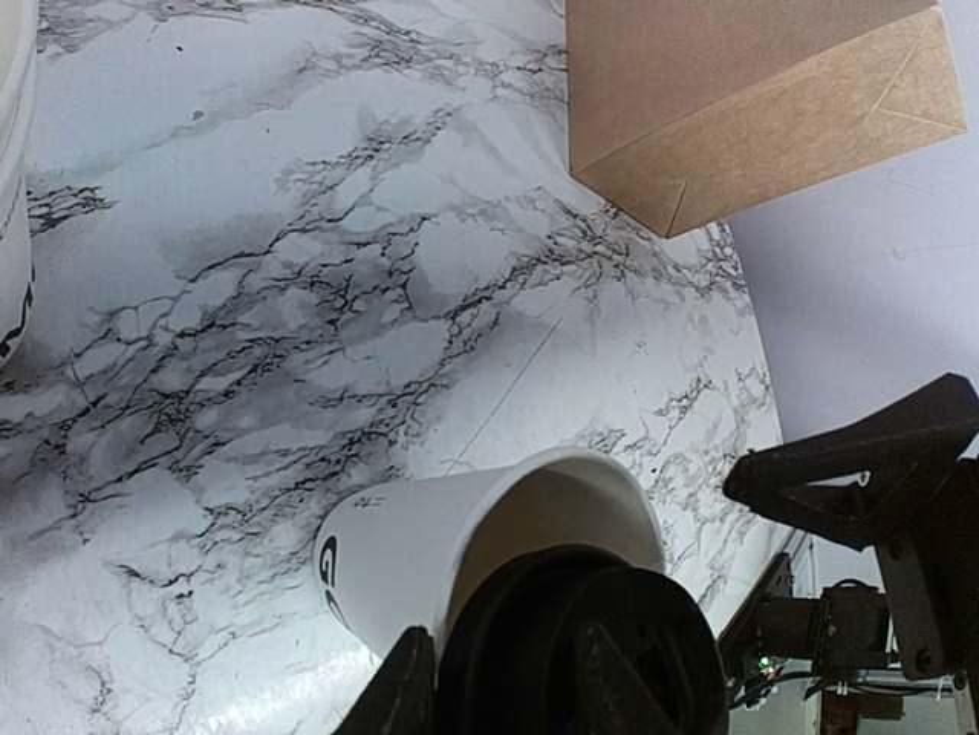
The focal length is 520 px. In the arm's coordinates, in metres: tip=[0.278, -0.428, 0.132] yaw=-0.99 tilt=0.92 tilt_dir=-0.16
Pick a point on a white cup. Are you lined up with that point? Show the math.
White cup: at (403, 552)
Going straight down, the gripper lands at: (503, 646)
Error right in the image ~ -0.002 m
Error up in the image ~ 0.016 m
Image right, in the arm's axes = (cos(yaw), sin(yaw)) = (cos(-0.99), sin(-0.99)) = (0.549, -0.836)
Image up, in the arm's axes = (-sin(yaw), cos(yaw)) = (0.836, 0.549)
Move = error right * image right + error up * image up = -0.002 * (0.549, -0.836) + 0.016 * (0.836, 0.549) = (0.012, 0.010) m
Target = tip + move = (0.278, -0.428) + (0.012, 0.010) = (0.290, -0.418) m
Length of the move = sqrt(0.012**2 + 0.010**2) = 0.016 m
Lined up (within 0.02 m)? 0.016 < 0.02, so yes
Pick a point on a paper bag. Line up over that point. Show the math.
Paper bag: at (715, 107)
Going straight down, the gripper lands at: (503, 646)
Error right in the image ~ 0.170 m
Error up in the image ~ 0.233 m
Image right, in the arm's axes = (cos(yaw), sin(yaw)) = (cos(-0.99), sin(-0.99)) = (0.549, -0.836)
Image up, in the arm's axes = (-sin(yaw), cos(yaw)) = (0.836, 0.549)
Move = error right * image right + error up * image up = 0.170 * (0.549, -0.836) + 0.233 * (0.836, 0.549) = (0.288, -0.014) m
Target = tip + move = (0.278, -0.428) + (0.288, -0.014) = (0.566, -0.442) m
Length of the move = sqrt(0.288**2 + (-0.014)**2) = 0.288 m
Lined up to begin with (within 0.02 m)? 0.288 >= 0.02, so no
